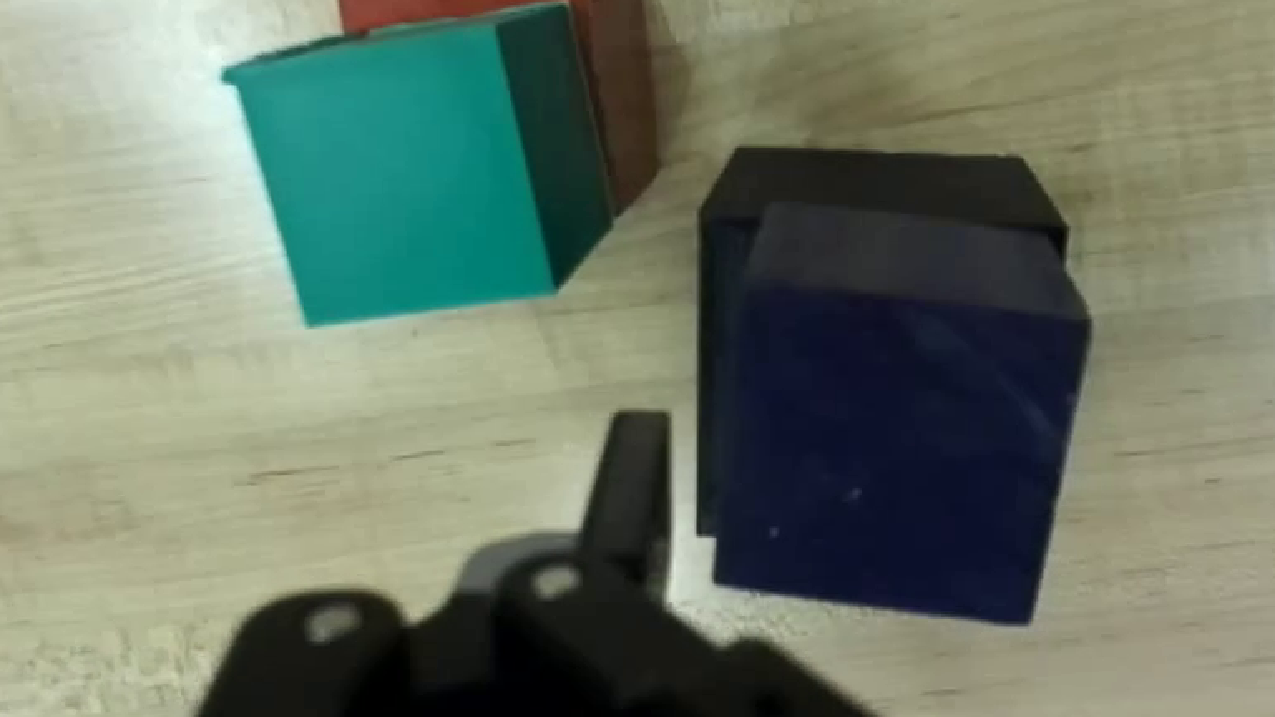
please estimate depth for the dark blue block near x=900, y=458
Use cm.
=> 17.3 centimetres
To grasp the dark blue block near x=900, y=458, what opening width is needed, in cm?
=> 4.9 centimetres
